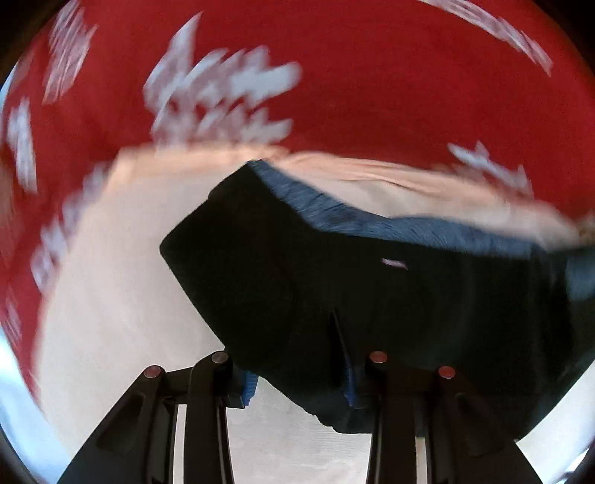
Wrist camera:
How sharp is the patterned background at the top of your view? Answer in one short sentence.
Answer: The background at the top is blurry and out of focus.
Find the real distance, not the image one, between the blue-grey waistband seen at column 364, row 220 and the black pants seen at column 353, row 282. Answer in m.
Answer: 0.055 m
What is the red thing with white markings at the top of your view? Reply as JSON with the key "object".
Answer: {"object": "patterned fabric"}
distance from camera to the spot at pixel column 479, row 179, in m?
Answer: 0.220 m
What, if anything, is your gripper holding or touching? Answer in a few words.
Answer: A piece of dark fabric
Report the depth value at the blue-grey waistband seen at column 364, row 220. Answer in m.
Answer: 0.177 m
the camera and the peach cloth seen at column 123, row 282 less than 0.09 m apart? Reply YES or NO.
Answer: NO
